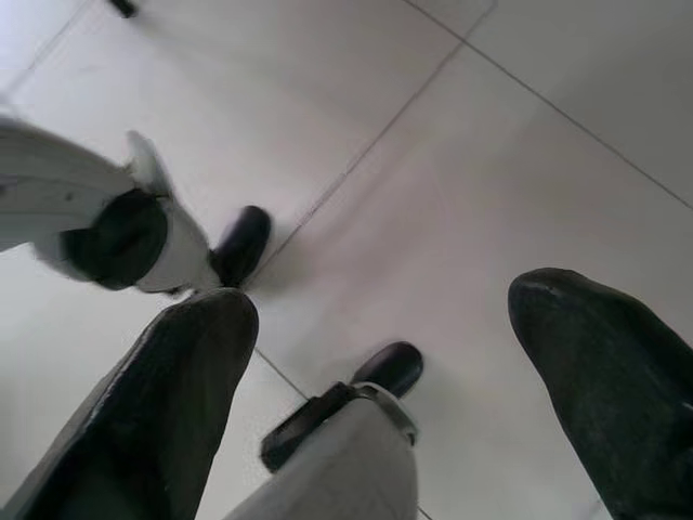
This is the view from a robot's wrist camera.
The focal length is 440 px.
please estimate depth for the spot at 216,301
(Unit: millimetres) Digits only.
89

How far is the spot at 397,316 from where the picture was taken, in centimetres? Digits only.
64.1

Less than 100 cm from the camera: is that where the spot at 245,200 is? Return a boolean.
True

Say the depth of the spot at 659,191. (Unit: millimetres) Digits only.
616

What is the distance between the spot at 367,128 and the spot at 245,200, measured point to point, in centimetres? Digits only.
22.2

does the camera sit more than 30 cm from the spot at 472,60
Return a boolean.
True

